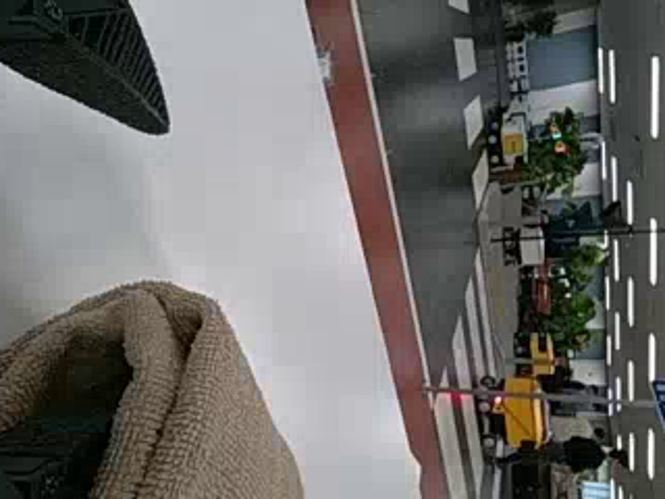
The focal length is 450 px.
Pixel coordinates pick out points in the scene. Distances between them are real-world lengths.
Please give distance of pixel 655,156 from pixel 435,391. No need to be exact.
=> 574 cm
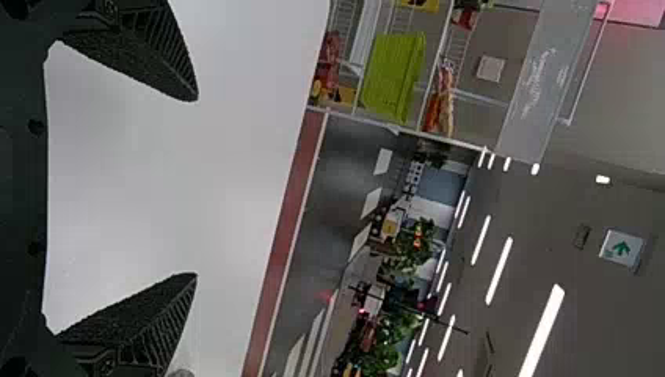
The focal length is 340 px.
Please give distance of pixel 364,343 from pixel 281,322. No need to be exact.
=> 588 cm
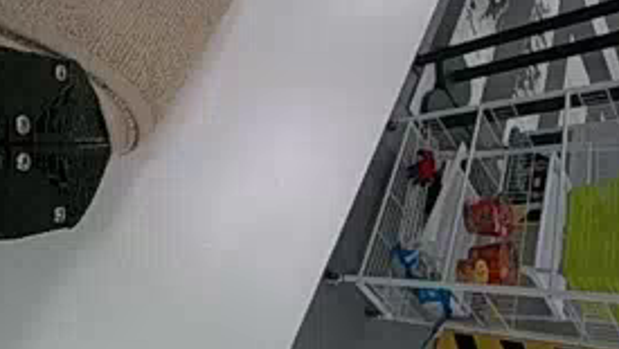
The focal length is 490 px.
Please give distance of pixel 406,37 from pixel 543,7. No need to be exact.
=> 379 cm
